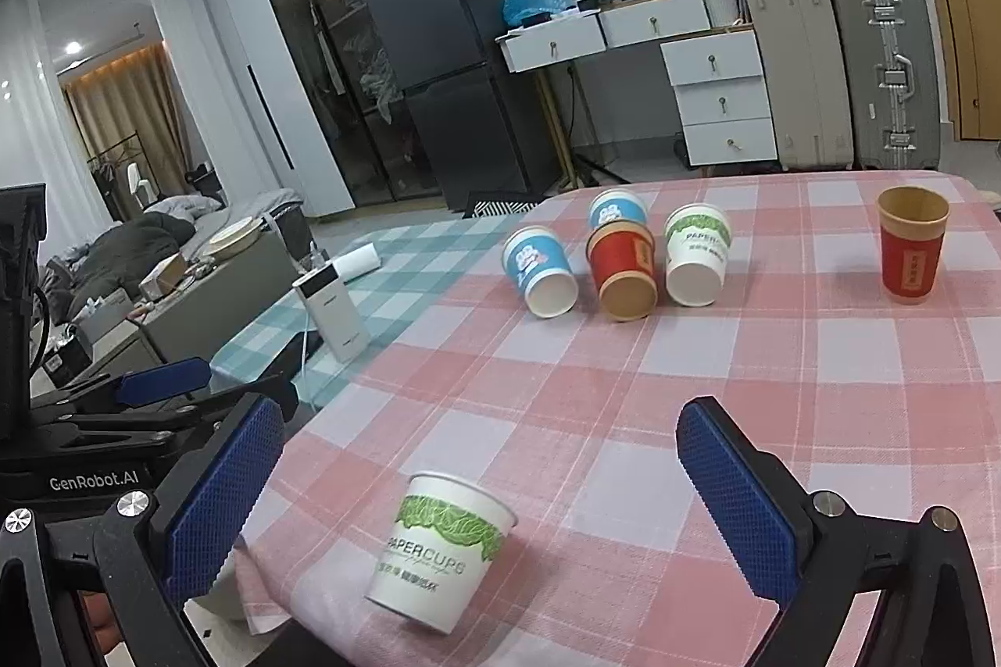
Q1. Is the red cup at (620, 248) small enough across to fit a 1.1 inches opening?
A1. No.

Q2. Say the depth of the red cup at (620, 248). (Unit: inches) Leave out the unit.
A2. 17.7

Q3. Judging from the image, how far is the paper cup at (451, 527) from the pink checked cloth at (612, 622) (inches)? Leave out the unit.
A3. 4.2

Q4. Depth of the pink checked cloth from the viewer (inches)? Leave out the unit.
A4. 8.0

